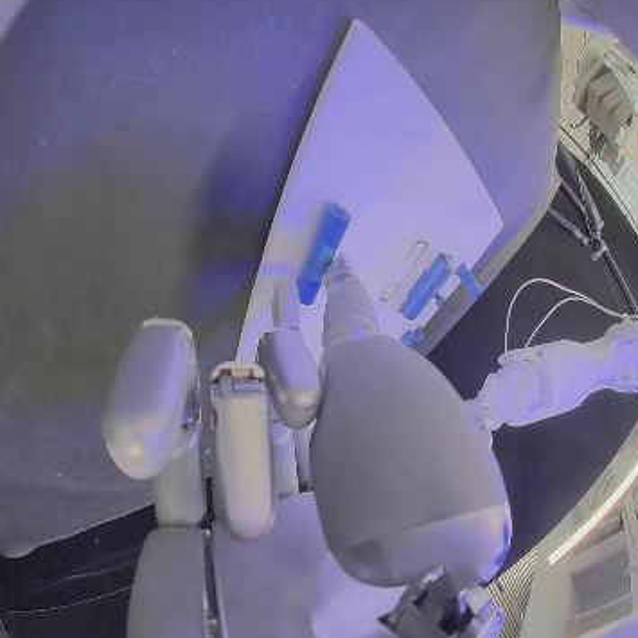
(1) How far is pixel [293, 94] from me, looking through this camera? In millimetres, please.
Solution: 81 millimetres
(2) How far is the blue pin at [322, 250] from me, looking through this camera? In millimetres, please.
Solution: 120 millimetres
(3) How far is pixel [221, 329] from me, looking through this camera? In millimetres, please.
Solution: 148 millimetres
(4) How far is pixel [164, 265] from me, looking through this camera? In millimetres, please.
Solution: 97 millimetres
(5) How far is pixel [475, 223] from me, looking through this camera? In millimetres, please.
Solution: 247 millimetres
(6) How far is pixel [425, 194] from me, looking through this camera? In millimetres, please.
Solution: 160 millimetres
